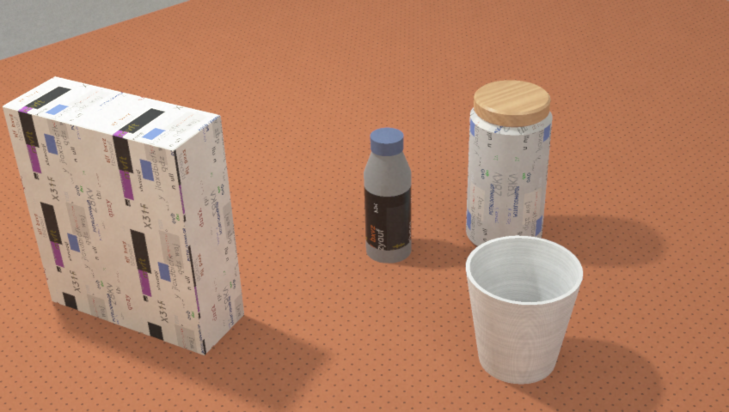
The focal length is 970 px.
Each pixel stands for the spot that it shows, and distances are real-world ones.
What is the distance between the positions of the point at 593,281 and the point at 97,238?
0.441 meters

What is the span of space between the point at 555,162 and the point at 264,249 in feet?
1.129

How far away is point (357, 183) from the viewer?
104.7 cm

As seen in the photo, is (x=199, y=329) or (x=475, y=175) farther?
(x=475, y=175)

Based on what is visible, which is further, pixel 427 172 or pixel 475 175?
pixel 427 172

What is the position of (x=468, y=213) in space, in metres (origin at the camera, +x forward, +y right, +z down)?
(0.934, 0.099, 0.007)

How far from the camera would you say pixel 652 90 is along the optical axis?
1.215m

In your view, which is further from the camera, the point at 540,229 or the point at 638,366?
the point at 540,229

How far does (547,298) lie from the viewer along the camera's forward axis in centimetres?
80.3

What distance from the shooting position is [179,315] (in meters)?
0.807

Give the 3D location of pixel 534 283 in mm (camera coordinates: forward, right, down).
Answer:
(806, 140, 64)

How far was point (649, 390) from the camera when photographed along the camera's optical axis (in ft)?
2.528

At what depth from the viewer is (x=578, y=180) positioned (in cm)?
104.0

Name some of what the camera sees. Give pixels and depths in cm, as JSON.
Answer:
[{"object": "box", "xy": [130, 209], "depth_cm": 76.9}, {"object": "bottle", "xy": [388, 198], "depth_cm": 88.4}]

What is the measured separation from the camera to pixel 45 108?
773 millimetres

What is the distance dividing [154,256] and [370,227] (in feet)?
0.711

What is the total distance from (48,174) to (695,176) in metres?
0.659

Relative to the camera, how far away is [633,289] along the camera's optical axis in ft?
2.886
